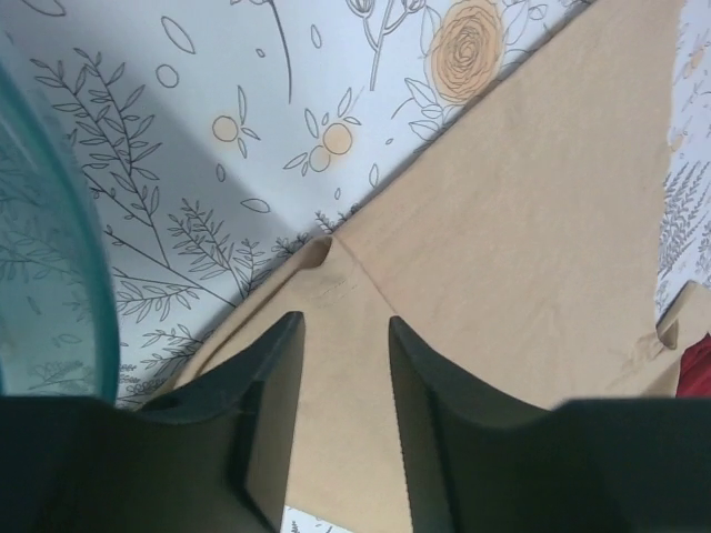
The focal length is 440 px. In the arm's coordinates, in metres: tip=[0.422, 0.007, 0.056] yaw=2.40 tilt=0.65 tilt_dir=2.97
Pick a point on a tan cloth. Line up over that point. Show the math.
Tan cloth: pixel (522, 255)
Going straight down, the gripper lands at: (293, 273)
Offset right in the picture ~ 0.151 m
Offset up in the picture ~ -0.036 m, after correcting for the viewing angle (in raw pixels, the point is above the landing spot)
Picture right, in the arm's axes = (cos(yaw), sin(yaw)) = (cos(2.40), sin(2.40)) = (-0.737, 0.675)
Picture up, in the arm's axes = (-sin(yaw), cos(yaw)) = (-0.675, -0.737)
Move = offset right * picture right + offset up * picture up = 0.151 * (-0.737, 0.675) + (-0.036) * (-0.675, -0.737) = (-0.087, 0.128) m
Target = tip + move = (0.422, 0.007) + (-0.087, 0.128) = (0.335, 0.135) m
Length of the move = sqrt((-0.087)**2 + 0.128**2) = 0.155 m
Lined up already (within 0.02 m)? 0.155 >= 0.02, so no
